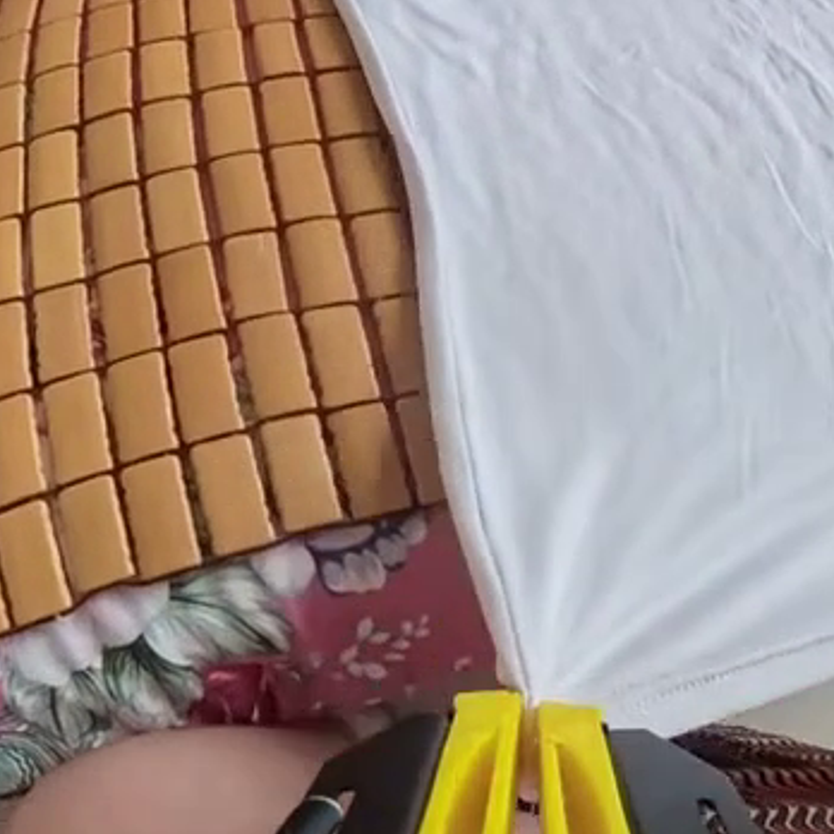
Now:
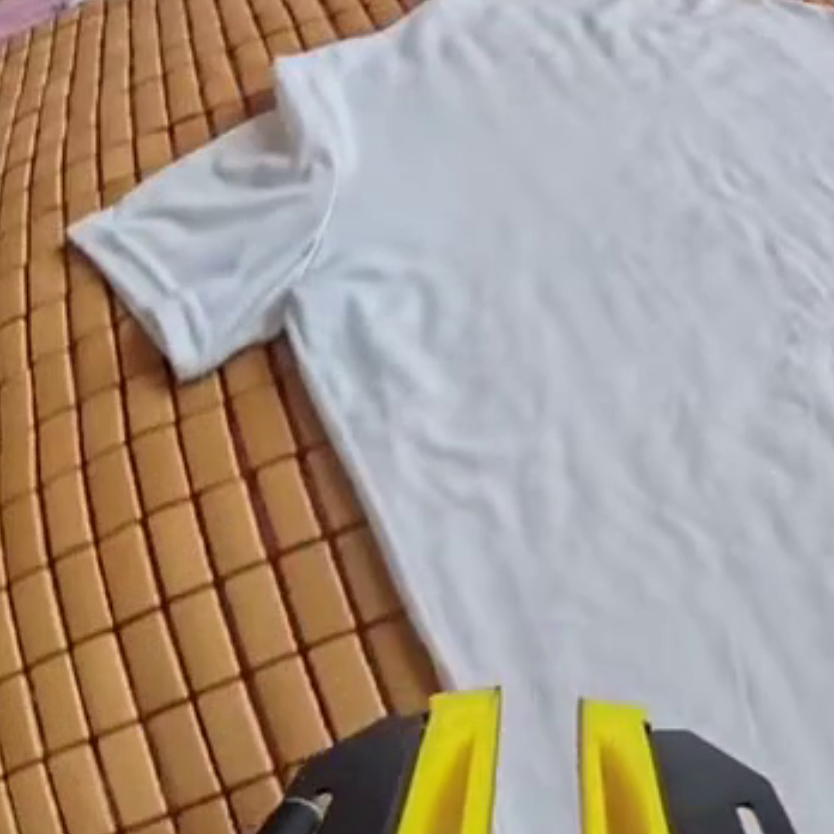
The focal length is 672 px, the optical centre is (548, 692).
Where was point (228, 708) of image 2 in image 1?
[176, 183]
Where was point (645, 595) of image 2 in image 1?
[593, 165]
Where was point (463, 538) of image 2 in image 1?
[437, 90]
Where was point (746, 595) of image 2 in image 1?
[681, 191]
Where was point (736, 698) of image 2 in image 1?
[665, 259]
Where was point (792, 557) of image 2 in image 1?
[723, 180]
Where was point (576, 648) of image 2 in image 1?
[525, 184]
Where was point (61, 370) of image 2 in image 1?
out of view
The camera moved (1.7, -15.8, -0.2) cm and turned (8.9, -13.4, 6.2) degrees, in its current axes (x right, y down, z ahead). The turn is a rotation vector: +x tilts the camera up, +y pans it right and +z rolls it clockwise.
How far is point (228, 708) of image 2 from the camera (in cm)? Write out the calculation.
In image 1: (176, 183)
Lens distortion: too large to triangulate
Depth: about 25.7 cm
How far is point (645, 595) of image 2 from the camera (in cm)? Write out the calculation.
In image 1: (593, 165)
Lens distortion: too large to triangulate
Depth: about 27.2 cm
